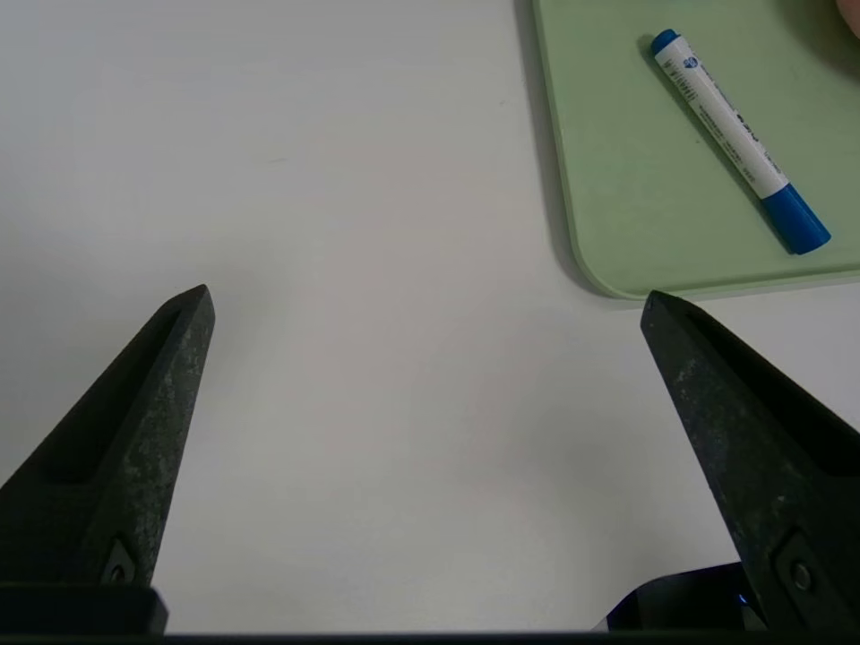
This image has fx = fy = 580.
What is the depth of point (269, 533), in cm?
27.2
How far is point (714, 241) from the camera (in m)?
0.316
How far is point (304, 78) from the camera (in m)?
0.300
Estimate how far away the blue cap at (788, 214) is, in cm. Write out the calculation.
Physical span ≈ 3.7 cm
Opposite edges: (774, 194), (814, 248)
Span in pixels = √((814 - 774)² + (248 - 194)²) = 67 px
Depth = focal length × physical span / span in pixels = 580 × 3.7 / 67 = 32.0 cm
